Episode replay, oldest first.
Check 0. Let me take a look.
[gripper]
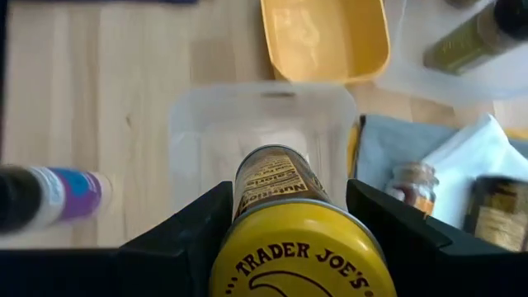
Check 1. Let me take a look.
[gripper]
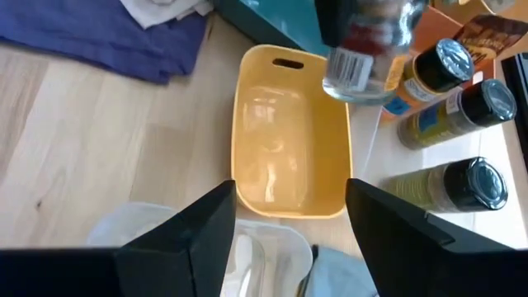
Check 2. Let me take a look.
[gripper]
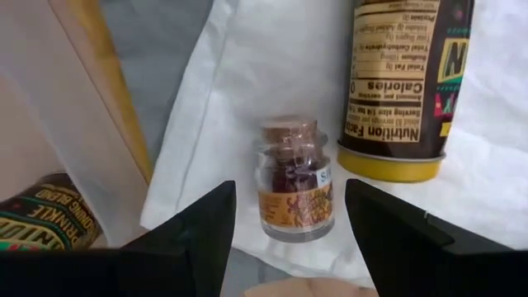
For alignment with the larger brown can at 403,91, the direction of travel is right.
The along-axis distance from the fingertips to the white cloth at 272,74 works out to 51 millimetres.
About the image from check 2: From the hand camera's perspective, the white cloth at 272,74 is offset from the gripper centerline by 43 millimetres up.
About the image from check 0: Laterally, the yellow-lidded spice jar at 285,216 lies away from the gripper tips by 5 millimetres to the left.
